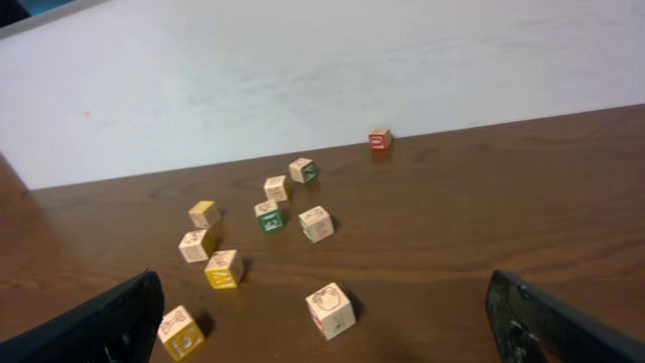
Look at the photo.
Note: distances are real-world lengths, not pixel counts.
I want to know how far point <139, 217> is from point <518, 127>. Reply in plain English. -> Looks like 0.664 m.
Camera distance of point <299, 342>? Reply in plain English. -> 0.286 m, roughly.
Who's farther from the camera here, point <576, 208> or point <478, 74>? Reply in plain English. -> I think point <478, 74>.
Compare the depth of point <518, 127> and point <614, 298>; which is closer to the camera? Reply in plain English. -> That's point <614, 298>.
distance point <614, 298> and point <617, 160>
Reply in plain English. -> Roughly 0.226 m.
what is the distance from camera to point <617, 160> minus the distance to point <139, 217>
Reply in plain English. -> About -0.189 m.
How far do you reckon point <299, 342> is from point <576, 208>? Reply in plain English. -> 0.315 m or so.
